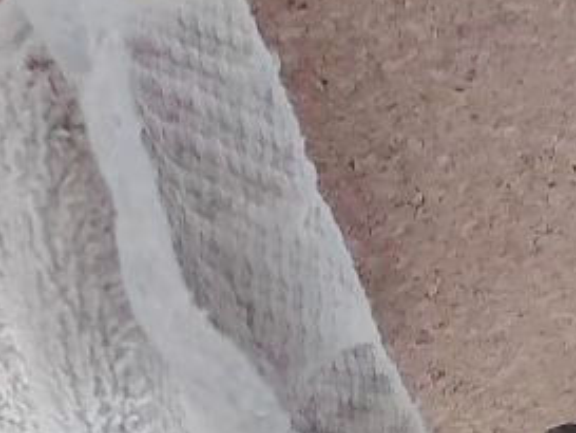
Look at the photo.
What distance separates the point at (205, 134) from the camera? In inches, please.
approx. 5.3 in
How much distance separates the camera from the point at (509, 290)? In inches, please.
approx. 5.8 in
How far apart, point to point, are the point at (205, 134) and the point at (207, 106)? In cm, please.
approx. 0.3 cm
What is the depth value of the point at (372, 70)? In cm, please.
approx. 14.6 cm
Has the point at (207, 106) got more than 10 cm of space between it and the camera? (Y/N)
Y
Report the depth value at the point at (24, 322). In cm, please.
approx. 13.7 cm
